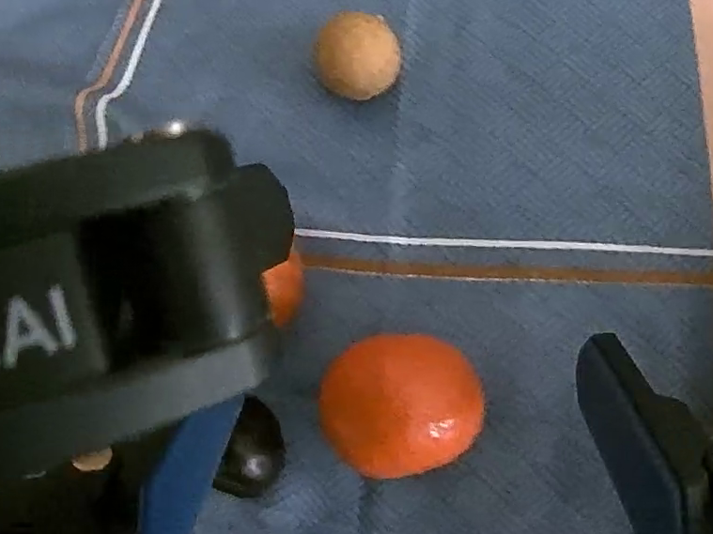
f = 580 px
> If y grows downward from the top of the photo, does the small brown fruit near (359, 57) have a bigger y than the tangerine near (400, 401)?
no
> Cropping slivers off the image's lower edge, which object is lost sooner, the small brown fruit near (359, 57) or the tangerine near (400, 401)?
the tangerine
